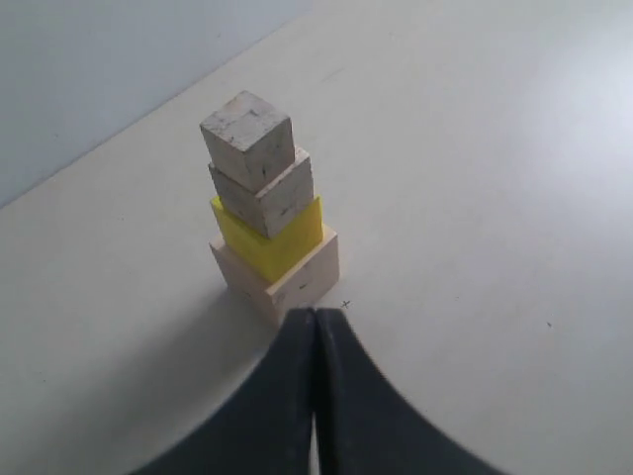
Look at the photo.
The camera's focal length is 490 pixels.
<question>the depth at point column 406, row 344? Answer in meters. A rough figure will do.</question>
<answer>0.43 m</answer>
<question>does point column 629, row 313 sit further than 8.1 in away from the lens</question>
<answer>yes</answer>
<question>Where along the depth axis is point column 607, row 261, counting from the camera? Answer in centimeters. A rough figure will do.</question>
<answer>47 cm</answer>
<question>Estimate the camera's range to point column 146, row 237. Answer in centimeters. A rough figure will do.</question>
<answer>52 cm</answer>
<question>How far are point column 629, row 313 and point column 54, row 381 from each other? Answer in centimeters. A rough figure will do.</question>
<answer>51 cm</answer>
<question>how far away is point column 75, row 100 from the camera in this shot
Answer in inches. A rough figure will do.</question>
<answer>22 in</answer>
